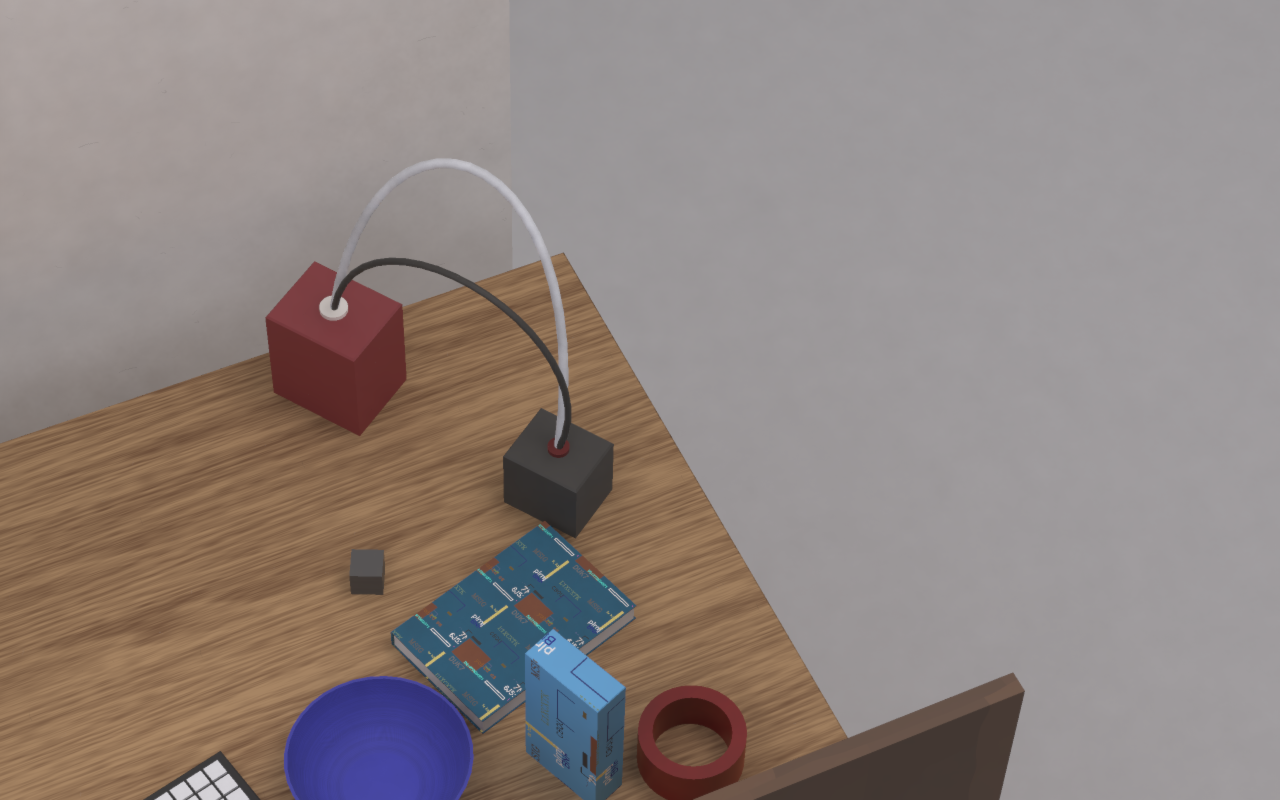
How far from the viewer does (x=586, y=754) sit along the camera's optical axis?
2852mm

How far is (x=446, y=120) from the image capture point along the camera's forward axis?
3.352 m

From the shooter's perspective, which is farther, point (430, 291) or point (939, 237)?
point (939, 237)

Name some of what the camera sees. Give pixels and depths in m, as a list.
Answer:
- box (574, 717): 2.821 m
- book (508, 620): 3.017 m

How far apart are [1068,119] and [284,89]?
58.99 inches

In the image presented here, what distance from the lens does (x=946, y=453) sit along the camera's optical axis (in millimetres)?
3973

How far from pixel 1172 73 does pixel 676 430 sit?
96.9cm

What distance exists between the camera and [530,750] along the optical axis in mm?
2943

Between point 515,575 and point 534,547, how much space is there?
3.9cm

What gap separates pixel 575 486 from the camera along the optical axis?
3.045 m

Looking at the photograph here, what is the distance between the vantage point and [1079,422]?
4.009 meters

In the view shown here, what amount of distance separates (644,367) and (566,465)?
995mm

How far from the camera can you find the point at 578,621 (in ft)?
9.903

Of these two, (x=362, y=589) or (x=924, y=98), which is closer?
(x=362, y=589)

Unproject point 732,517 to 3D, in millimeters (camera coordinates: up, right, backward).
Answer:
(-150, 118, -3903)

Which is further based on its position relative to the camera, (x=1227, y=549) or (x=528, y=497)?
(x=1227, y=549)

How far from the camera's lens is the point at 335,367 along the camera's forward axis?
310.4 cm

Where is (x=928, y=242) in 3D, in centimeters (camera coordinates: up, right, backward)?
(21.5, 39.4, -419.0)
